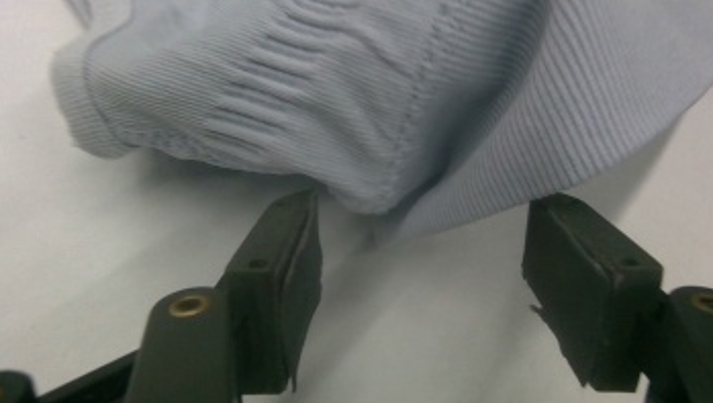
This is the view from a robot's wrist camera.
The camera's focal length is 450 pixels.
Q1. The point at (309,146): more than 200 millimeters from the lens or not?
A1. no

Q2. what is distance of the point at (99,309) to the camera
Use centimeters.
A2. 12.3

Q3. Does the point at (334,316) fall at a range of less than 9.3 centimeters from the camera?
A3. no

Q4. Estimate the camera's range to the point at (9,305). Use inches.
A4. 4.7

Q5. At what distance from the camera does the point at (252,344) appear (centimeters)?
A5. 7.2

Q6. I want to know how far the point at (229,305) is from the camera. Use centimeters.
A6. 7.0

